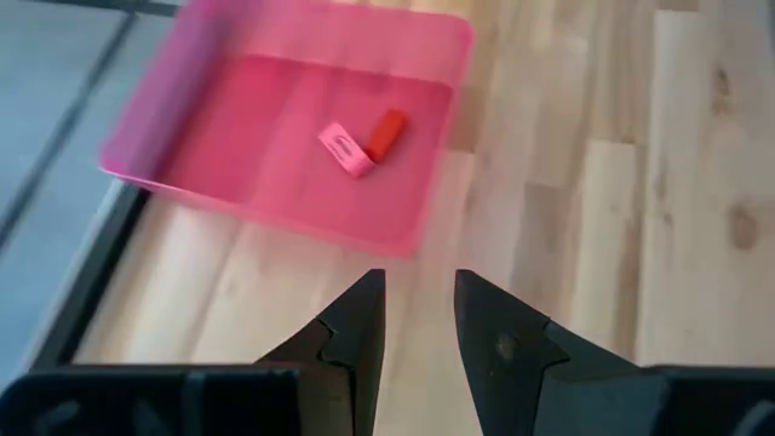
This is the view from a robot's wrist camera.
If the pink eraser seen at (343, 148) were slid left in the camera's view with the gripper held still, would the two get closer? -> No.
Would a rightward sideways sweep of the gripper, in the camera's view, be the direction that could clip the pink eraser seen at (343, 148)? -> No.
